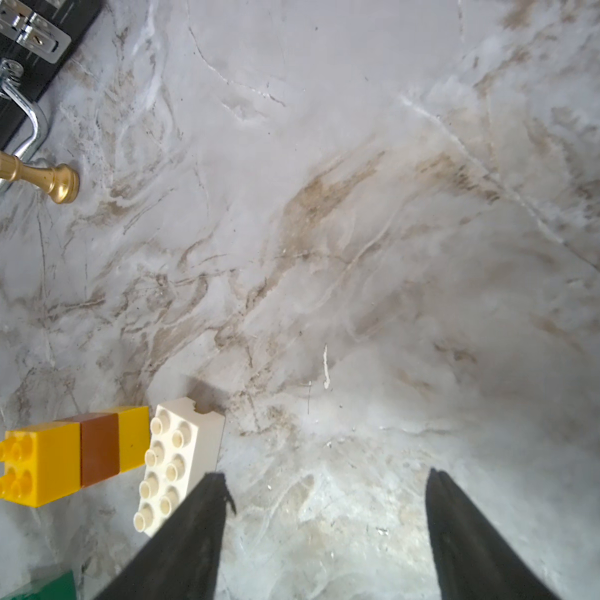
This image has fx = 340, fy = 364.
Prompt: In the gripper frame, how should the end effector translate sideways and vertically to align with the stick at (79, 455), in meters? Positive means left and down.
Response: (0.131, 0.058)

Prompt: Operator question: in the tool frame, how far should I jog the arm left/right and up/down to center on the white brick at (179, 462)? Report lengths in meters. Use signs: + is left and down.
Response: (0.076, 0.056)

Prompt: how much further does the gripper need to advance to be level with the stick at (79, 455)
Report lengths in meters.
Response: 0.059

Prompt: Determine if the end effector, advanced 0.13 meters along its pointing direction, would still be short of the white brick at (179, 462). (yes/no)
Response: no

